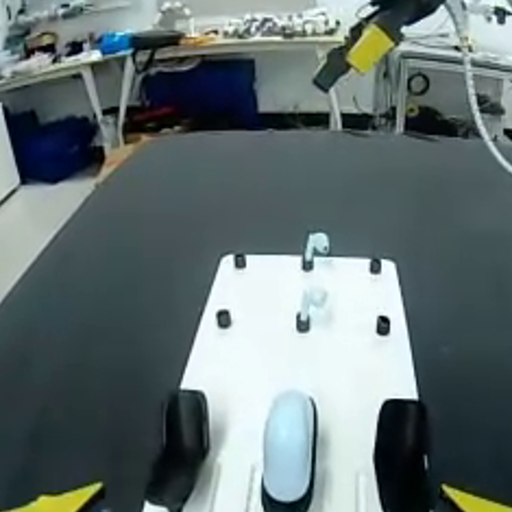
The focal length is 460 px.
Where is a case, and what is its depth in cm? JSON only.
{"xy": [288, 449], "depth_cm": 20.9}
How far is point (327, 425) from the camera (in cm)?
27.7
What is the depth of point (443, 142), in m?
0.717
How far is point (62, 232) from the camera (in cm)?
50.5
